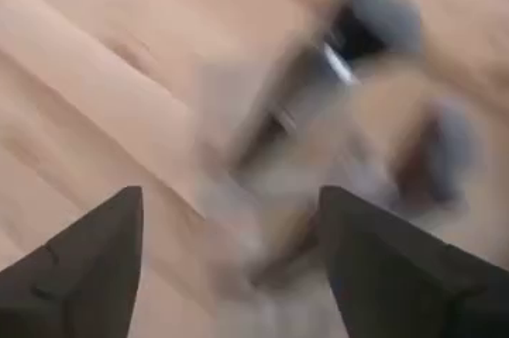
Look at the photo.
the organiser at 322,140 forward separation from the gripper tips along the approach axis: 138 mm
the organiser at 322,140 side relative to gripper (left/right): right
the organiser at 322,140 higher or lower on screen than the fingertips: higher
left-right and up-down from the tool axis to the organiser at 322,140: right by 61 mm; down by 40 mm
